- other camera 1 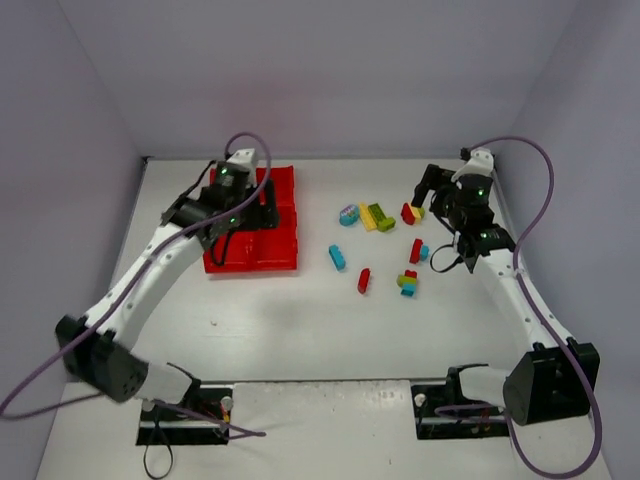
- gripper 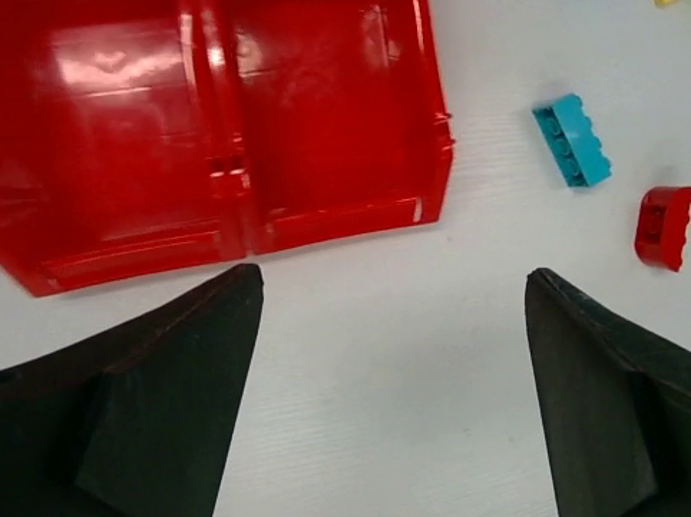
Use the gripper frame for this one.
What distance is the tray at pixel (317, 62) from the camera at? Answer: About 36.4 cm
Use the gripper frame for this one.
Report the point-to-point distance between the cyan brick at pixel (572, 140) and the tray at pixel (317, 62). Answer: About 17.7 cm
